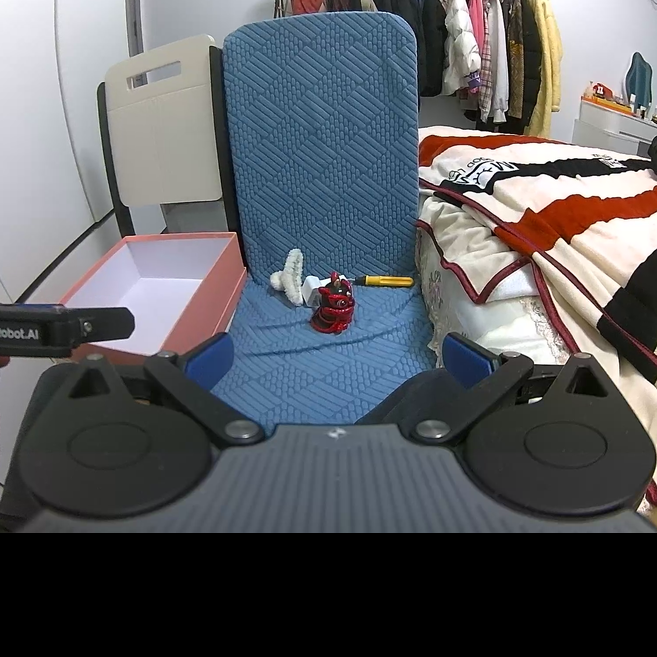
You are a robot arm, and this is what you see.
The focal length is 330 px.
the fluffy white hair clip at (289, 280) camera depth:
610 millimetres
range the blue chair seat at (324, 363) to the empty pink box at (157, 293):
433 millimetres
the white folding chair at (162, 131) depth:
543 millimetres
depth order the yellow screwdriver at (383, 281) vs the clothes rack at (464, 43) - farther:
The clothes rack
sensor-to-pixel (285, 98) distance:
516 millimetres
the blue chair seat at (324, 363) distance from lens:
498 millimetres
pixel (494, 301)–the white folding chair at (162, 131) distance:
650 millimetres
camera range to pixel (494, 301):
351 millimetres
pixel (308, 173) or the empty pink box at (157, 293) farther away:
The empty pink box at (157, 293)
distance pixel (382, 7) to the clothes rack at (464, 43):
439 millimetres
